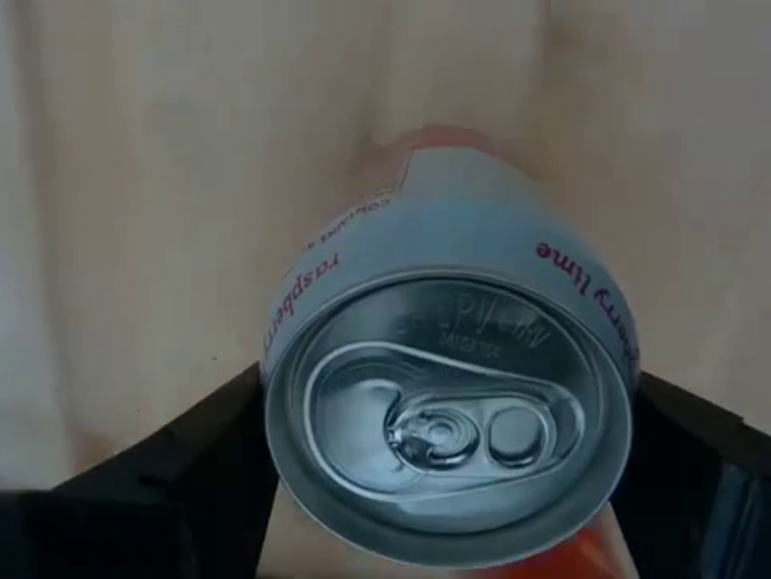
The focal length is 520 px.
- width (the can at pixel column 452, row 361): 6 cm.
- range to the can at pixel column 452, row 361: 8 cm.
